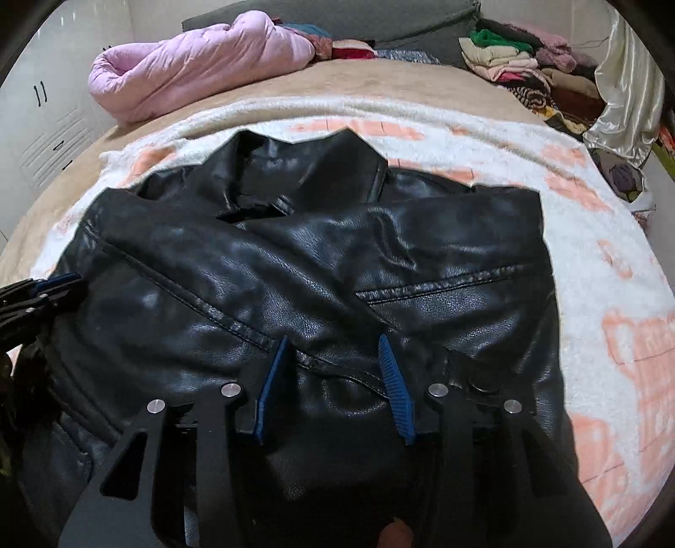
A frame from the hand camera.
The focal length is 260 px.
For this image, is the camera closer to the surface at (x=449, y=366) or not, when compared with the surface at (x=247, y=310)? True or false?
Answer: true
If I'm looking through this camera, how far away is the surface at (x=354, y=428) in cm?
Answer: Estimated at 8.2 cm.
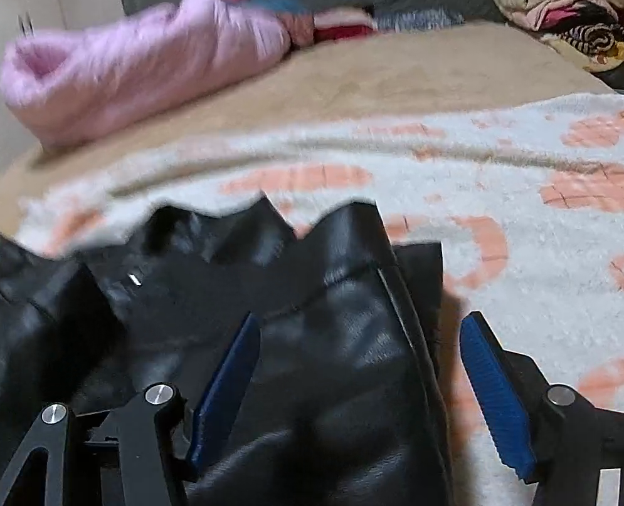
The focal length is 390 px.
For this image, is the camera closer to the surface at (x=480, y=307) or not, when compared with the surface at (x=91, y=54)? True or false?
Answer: true
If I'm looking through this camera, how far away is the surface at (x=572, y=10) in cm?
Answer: Estimated at 92.1 cm.
